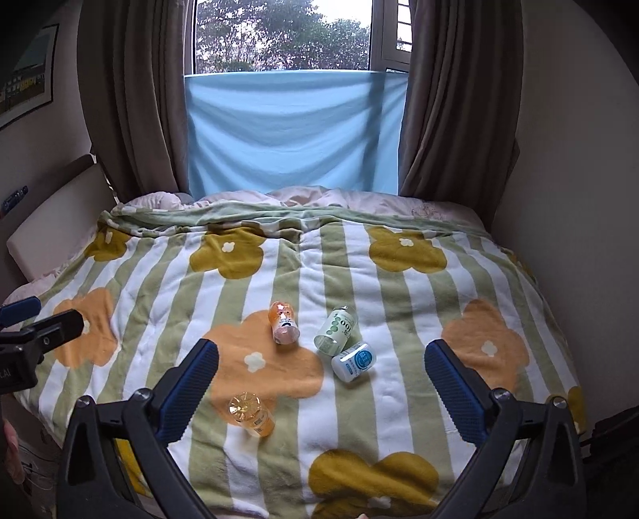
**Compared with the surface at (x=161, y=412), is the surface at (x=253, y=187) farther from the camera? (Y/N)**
Y

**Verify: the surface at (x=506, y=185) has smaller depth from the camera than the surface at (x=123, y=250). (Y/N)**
N

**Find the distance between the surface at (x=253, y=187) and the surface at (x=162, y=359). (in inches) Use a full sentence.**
Between the surface at (x=253, y=187) and the surface at (x=162, y=359), the distance is 38.4 inches.

